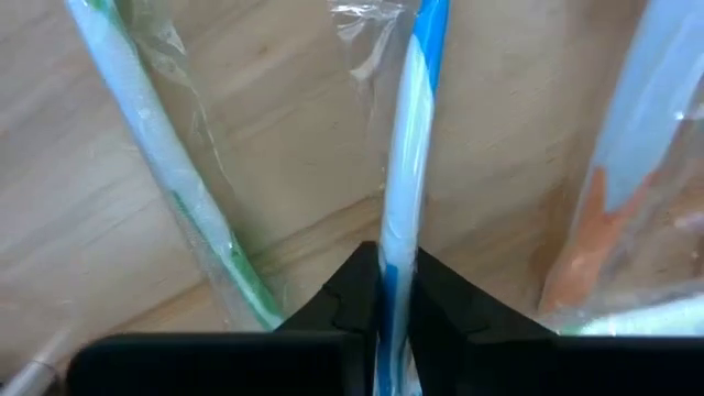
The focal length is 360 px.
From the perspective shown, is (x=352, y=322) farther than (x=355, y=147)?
No

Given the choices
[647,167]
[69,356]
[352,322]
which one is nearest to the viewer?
[352,322]

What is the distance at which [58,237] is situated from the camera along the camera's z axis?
0.10m

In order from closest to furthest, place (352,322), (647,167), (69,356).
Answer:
1. (352,322)
2. (647,167)
3. (69,356)

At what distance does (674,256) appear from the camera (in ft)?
0.32

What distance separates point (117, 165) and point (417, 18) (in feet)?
0.27

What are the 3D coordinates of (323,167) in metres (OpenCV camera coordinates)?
(-0.008, -0.009, 0.093)

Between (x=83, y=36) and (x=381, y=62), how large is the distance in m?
0.07

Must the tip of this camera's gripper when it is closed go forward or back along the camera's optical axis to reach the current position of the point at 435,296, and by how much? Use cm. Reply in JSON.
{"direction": "back", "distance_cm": 3.9}

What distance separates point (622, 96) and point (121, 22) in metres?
0.11

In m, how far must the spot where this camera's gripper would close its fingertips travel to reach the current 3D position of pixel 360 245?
0.01

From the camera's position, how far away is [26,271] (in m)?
0.11

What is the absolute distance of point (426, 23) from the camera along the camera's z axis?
76mm

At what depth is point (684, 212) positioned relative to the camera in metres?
0.10

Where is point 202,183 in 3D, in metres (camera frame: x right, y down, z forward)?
(-0.039, -0.005, 0.092)

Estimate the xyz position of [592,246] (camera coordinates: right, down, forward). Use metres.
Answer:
(0.062, 0.012, 0.092)

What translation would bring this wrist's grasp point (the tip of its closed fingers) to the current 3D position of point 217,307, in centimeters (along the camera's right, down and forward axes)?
(-5.5, 1.6, 0.6)

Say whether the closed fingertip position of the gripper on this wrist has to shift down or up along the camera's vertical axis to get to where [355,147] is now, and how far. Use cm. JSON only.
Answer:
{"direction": "up", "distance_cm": 3.3}

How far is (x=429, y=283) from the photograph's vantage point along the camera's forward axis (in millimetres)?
77

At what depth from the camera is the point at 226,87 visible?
0.08m

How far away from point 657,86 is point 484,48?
36 mm

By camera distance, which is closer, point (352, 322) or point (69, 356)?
point (352, 322)

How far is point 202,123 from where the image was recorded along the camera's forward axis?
86 mm

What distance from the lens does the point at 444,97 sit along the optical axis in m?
0.09

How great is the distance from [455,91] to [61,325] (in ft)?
0.47

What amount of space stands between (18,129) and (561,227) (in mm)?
145
